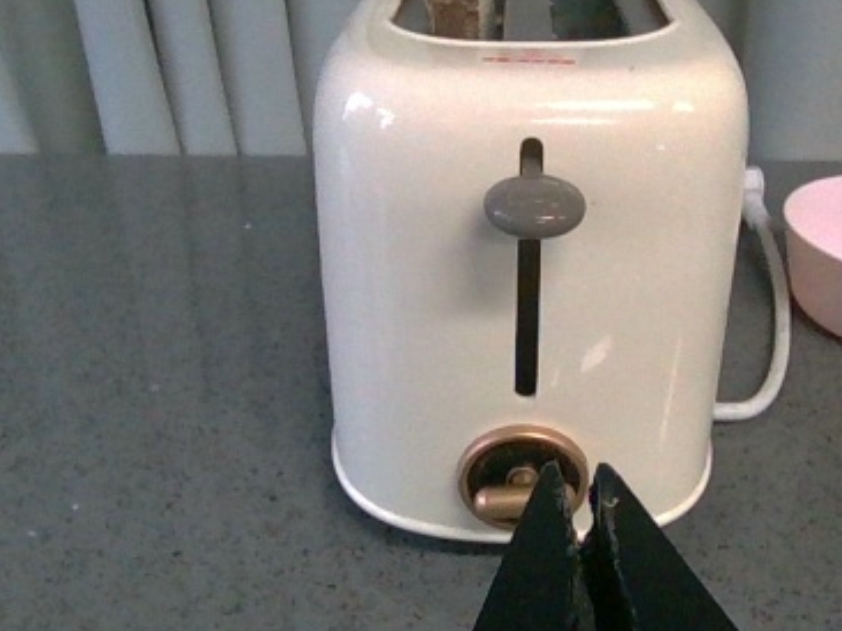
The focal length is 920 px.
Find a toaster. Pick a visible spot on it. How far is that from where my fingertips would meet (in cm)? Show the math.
Where the fingertips would meet: at (556, 479), depth ≈ 10.2 cm
Toaster: at (530, 189), depth ≈ 21.4 cm
Forward = object depth − fingertip depth = 21.4 − 10.2 = 11.2 cm
Right of the fingertips ≈ 0.4 cm
Down from the fingertips ≈ -4.3 cm
Distance = √(forward² + right² + down²) = √(11.2² + 0.4² + (-4.3)²) = 12.0 cm
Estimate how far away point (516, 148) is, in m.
0.23
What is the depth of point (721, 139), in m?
0.24
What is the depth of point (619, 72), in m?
0.23
